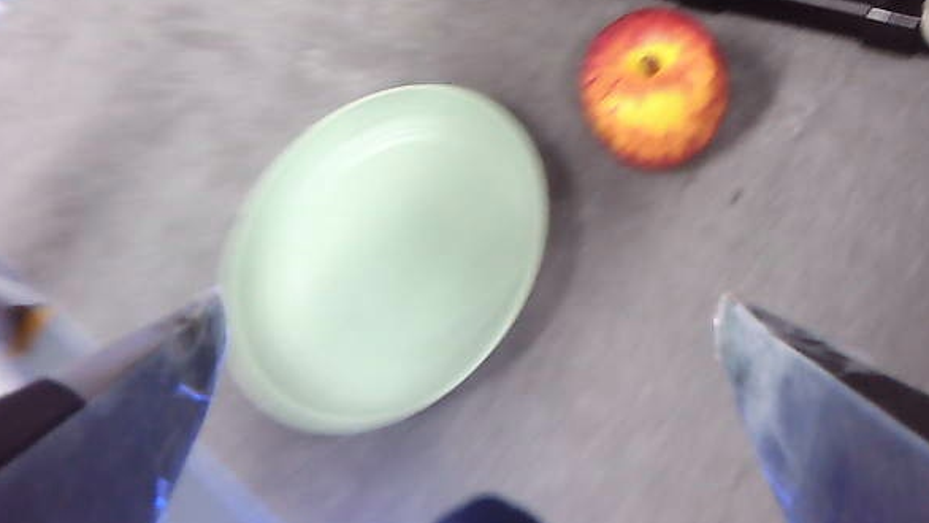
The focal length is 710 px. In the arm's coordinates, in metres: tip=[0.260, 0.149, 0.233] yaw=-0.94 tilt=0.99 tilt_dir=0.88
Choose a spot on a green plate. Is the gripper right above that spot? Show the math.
Green plate: at (386, 246)
Where the gripper would land: (653, 498)
Offset right in the picture ~ -0.138 m
Offset up in the picture ~ 0.142 m
Picture right, in the arm's axes = (cos(yaw), sin(yaw)) = (cos(-0.94), sin(-0.94)) = (0.590, -0.808)
Picture up, in the arm's axes = (-sin(yaw), cos(yaw)) = (0.808, 0.590)
Move = offset right * picture right + offset up * picture up = -0.138 * (0.590, -0.808) + 0.142 * (0.808, 0.590) = (0.033, 0.195) m
Goal = tip + move = (0.260, 0.149) + (0.033, 0.195) = (0.293, 0.344) m
Distance to move = sqrt(0.033**2 + 0.195**2) = 0.198 m
Lined up (within 0.02 m)? 0.198 >= 0.02, so no
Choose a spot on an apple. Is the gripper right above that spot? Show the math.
Apple: at (652, 72)
Where the gripper would land: (653, 498)
Offset right in the picture ~ 0.032 m
Offset up in the picture ~ 0.172 m
Picture right, in the arm's axes = (cos(yaw), sin(yaw)) = (cos(-0.94), sin(-0.94)) = (0.590, -0.808)
Picture up, in the arm's axes = (-sin(yaw), cos(yaw)) = (0.808, 0.590)
Move = offset right * picture right + offset up * picture up = 0.032 * (0.590, -0.808) + 0.172 * (0.808, 0.590) = (0.158, 0.076) m
Goal = tip + move = (0.260, 0.149) + (0.158, 0.076) = (0.418, 0.225) m
Distance to move = sqrt(0.158**2 + 0.076**2) = 0.175 m
Lined up (within 0.02 m)? 0.175 >= 0.02, so no
